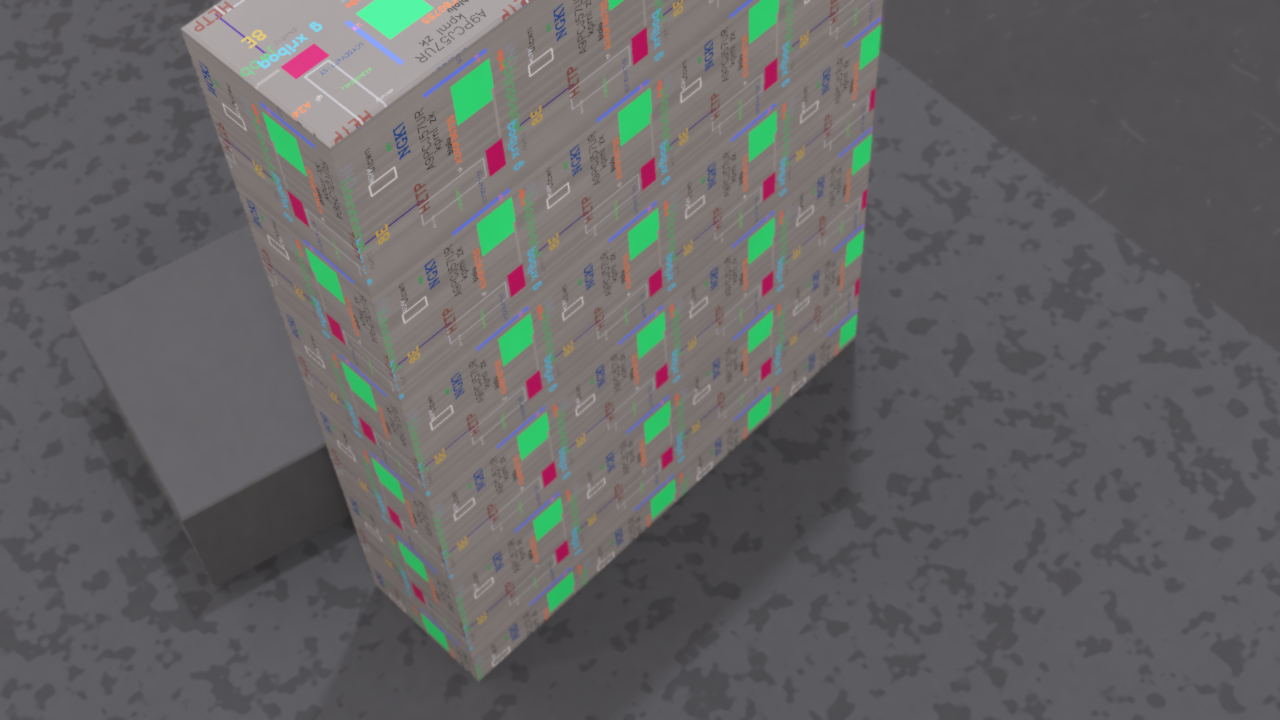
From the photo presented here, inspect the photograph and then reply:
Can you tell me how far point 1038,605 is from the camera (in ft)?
2.192

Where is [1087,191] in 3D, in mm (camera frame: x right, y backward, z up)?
(381, -1597, 144)

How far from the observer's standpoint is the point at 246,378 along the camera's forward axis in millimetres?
678

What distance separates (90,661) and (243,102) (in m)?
0.299

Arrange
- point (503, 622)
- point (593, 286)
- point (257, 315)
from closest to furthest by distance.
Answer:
point (593, 286)
point (503, 622)
point (257, 315)

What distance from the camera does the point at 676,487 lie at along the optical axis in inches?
27.19

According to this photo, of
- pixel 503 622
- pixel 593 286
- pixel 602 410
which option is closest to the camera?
pixel 593 286

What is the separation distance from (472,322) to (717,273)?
12.1 cm

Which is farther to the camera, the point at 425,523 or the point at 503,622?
the point at 503,622

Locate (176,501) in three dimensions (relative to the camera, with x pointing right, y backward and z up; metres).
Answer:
(-0.161, -0.650, -0.049)

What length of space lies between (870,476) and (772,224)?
127 mm

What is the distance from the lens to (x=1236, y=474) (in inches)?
27.34

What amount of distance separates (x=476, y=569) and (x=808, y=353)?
0.560ft

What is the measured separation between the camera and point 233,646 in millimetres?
674

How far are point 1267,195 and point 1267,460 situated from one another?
3.126 ft

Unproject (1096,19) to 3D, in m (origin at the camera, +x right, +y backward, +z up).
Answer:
(0.416, -1.709, 0.311)

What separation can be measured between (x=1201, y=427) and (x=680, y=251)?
9.53 inches

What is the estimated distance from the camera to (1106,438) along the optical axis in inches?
27.79

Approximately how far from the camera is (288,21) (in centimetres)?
44.8

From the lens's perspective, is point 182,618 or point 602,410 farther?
point 182,618

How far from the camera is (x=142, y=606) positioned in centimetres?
68.5

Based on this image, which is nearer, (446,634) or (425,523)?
(425,523)

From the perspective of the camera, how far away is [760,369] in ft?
2.245
